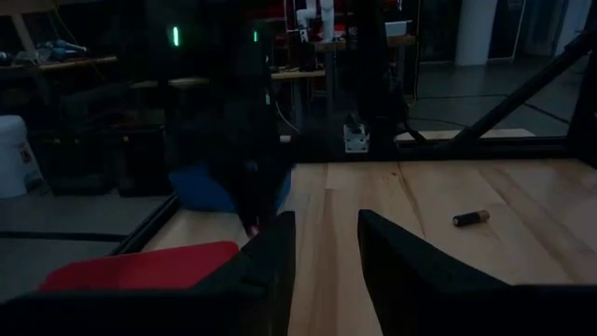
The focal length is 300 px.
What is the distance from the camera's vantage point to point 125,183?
8.011 feet

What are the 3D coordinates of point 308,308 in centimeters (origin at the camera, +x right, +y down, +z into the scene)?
(0.8, 14.3, 31.3)

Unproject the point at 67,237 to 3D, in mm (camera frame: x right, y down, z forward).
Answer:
(-1520, 434, 1948)

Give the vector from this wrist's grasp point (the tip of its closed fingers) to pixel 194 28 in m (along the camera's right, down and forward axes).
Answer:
(-0.097, -0.136, 0.136)

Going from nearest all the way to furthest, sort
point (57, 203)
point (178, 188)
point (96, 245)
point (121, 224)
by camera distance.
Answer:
point (178, 188)
point (96, 245)
point (121, 224)
point (57, 203)

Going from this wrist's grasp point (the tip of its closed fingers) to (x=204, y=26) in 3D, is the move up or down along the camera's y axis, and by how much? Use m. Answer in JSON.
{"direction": "up", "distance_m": 0.140}

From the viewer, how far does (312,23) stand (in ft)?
8.64

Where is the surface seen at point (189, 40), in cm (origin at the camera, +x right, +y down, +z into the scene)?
(-9.0, -10.6, 24.5)

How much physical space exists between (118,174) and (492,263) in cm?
274.9

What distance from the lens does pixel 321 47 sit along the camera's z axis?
2601 mm

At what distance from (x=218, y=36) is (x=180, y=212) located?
13.21 inches

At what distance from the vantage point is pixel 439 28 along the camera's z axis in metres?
4.78

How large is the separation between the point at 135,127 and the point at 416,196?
241.6 centimetres

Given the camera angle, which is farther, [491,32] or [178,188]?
[491,32]

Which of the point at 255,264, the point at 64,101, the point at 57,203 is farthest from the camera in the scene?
the point at 64,101

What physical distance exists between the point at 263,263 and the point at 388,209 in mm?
429

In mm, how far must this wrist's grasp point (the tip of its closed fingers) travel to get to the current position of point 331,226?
340

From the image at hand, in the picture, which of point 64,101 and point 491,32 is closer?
point 64,101

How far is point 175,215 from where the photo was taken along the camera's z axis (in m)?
0.50

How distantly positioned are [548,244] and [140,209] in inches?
94.06

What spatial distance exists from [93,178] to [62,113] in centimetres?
92.6

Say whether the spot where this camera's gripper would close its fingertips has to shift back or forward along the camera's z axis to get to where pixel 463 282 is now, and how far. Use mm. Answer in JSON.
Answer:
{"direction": "back", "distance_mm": 51}

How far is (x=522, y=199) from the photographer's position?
46.5cm

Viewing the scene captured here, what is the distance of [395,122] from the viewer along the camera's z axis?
23.68 inches

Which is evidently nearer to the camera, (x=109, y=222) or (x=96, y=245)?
(x=96, y=245)

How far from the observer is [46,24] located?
3.43 metres

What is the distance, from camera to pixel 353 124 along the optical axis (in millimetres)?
730
